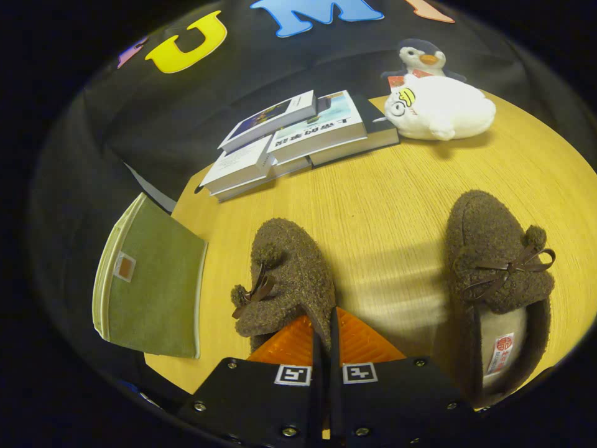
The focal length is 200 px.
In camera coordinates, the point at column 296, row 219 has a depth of 30.4 cm.
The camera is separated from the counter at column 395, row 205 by 23.3 cm.
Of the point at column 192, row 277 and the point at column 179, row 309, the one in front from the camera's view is the point at column 179, row 309.
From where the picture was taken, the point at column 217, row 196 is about 43.8 cm away.
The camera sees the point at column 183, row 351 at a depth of 22.0 cm.
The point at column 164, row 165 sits 76.1 cm from the camera.
